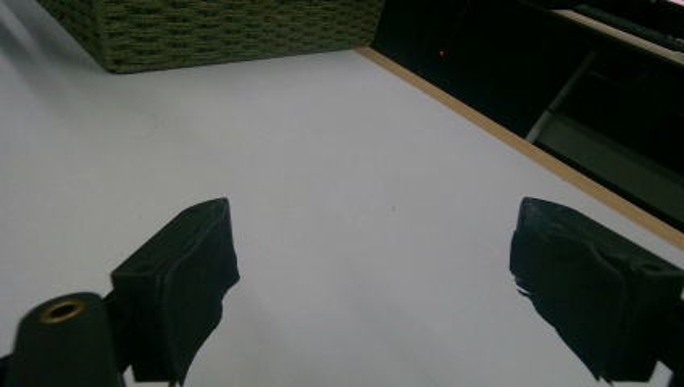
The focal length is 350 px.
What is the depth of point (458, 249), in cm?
25.9
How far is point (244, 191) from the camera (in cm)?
24.3
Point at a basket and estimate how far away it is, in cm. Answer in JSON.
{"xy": [210, 31], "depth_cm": 34.5}
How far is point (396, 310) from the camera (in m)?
0.205
